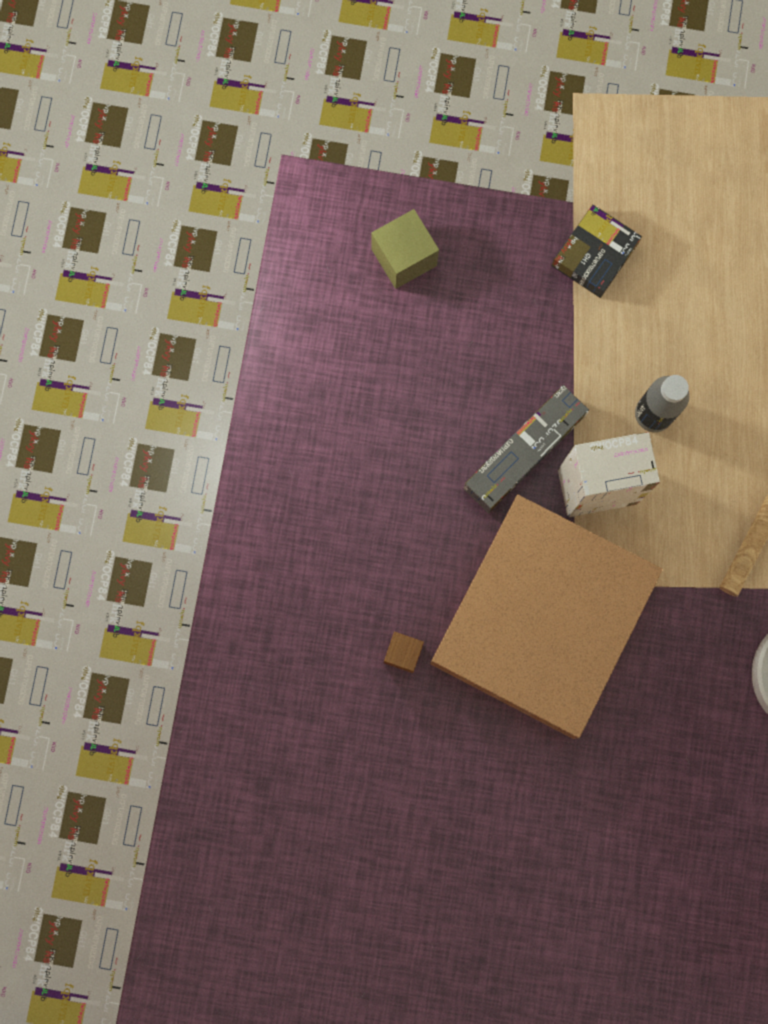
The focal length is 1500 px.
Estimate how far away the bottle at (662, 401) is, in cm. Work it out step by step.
True span ≈ 4.6 cm
Edge pixels: (648, 389), (677, 415)
Apparent span = √((677 − 648)² + (415 − 389)²) = 39 px
Depth = focal length × true span ÷ apparent span = 1500 × 4.6 ÷ 39 = 176.9 cm
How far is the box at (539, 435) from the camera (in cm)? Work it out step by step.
True span ≈ 18.0 cm
Edge pixels: (475, 500), (577, 398)
Apparent span = √((577 − 475)² + (500 − 398)²) = 144 px
Depth = focal length × true span ÷ apparent span = 1500 × 18.0 ÷ 144 = 187.5 cm
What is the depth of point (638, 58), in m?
2.764
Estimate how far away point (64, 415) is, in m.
2.646
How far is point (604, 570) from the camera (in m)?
1.804
